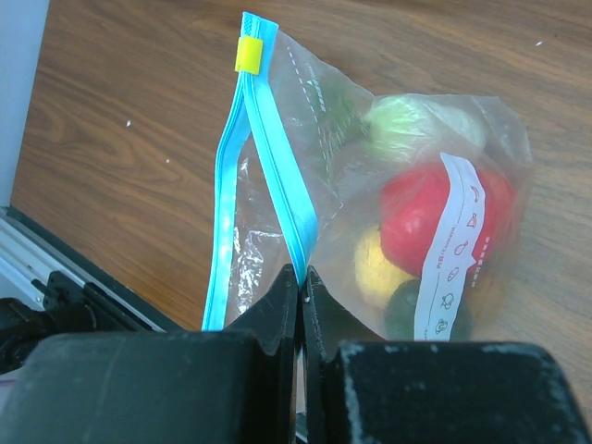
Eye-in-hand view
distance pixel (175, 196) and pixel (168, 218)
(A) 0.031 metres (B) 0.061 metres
(A) 0.031 metres
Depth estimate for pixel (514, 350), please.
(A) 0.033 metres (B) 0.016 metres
(A) 0.033 metres
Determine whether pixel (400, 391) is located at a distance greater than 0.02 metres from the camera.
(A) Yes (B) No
(A) Yes
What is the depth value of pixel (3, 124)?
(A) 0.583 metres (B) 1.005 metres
(A) 0.583 metres
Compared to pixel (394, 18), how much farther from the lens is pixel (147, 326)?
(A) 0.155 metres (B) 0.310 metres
(A) 0.155 metres
